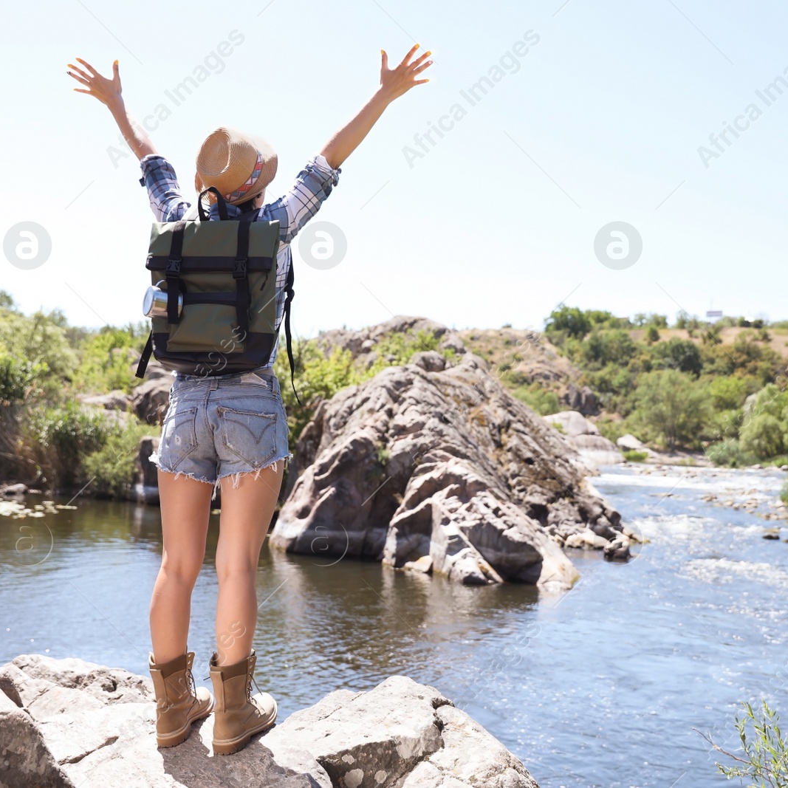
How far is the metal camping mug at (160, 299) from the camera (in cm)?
345.5
